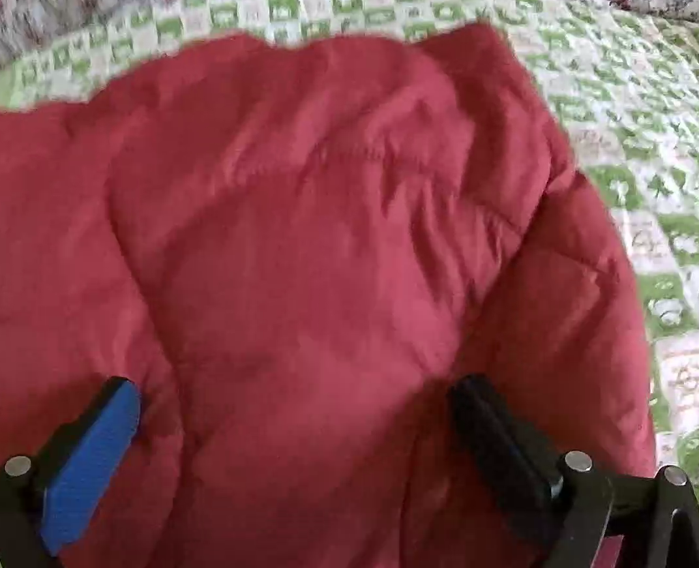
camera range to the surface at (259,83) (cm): 15.8
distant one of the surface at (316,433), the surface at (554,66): surface at (554,66)
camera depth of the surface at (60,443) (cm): 6.6
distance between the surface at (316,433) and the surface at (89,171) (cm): 14.7
